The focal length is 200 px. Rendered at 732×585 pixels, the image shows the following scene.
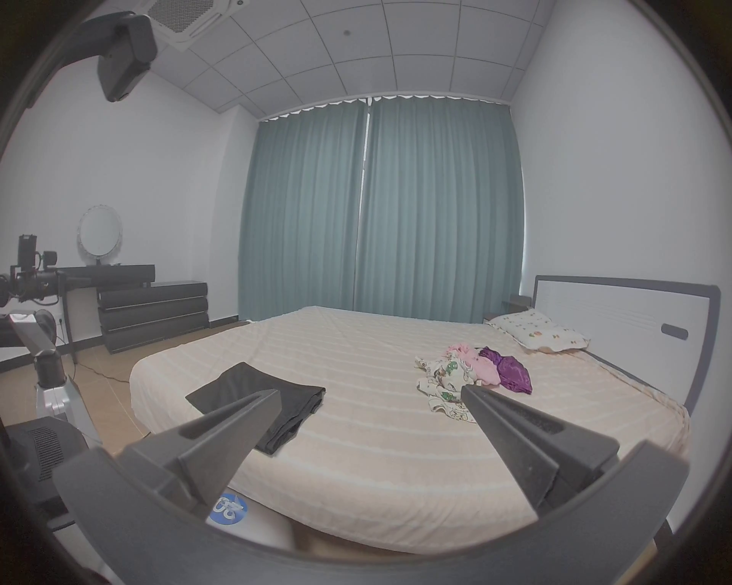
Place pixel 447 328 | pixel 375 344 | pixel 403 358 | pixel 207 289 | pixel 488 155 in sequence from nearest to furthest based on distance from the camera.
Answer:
pixel 403 358, pixel 375 344, pixel 447 328, pixel 488 155, pixel 207 289

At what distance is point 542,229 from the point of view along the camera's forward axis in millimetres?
1306

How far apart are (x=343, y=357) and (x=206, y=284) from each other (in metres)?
2.15

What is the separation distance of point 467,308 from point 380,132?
2100mm

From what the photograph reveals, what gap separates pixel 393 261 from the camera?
194.0 centimetres

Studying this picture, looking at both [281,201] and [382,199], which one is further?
[281,201]

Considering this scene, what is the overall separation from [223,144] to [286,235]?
4.930ft

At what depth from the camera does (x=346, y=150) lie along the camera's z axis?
6.279ft

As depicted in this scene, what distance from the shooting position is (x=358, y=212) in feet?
6.45

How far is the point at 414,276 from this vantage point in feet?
6.27

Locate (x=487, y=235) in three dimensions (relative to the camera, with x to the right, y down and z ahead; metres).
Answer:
(1.193, -0.562, 1.711)

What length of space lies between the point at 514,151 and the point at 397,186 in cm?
137.9

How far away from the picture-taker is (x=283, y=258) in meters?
2.23

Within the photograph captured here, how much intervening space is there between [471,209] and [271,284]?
2391 mm

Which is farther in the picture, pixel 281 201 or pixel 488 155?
pixel 281 201

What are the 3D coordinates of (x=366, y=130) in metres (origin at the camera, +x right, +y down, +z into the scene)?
(0.015, -1.828, 1.833)

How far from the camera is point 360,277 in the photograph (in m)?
2.03

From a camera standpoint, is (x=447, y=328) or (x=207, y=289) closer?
(x=447, y=328)

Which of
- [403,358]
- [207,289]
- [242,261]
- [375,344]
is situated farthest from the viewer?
[242,261]

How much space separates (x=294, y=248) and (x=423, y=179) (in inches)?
62.53

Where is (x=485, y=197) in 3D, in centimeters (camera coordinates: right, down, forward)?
(119.5, -94.5, 166.5)

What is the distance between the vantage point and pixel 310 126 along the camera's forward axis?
1969mm

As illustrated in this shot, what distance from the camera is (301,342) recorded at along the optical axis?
0.90 meters
